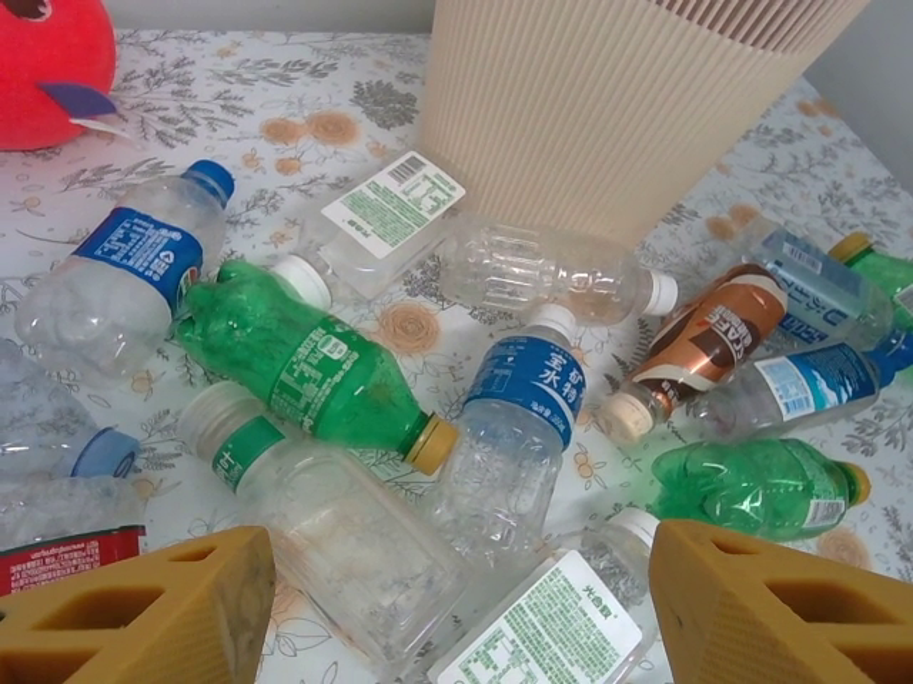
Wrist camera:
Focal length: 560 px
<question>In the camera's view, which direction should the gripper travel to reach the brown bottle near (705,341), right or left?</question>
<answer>right</answer>
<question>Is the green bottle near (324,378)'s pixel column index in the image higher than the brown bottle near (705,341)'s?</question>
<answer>no</answer>
